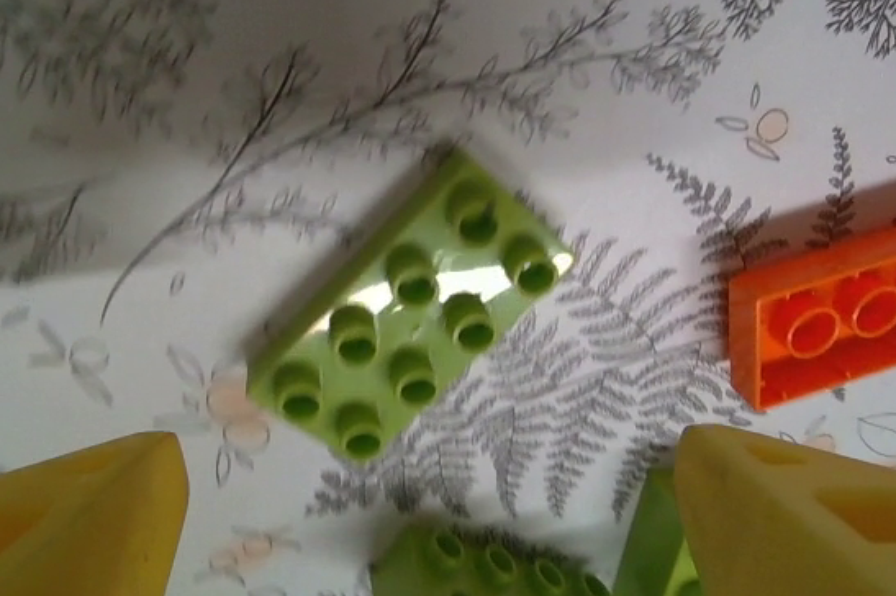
- Robot, how far are your fingertips from the lime green brick @ 448,275? Round it.
- 4 cm
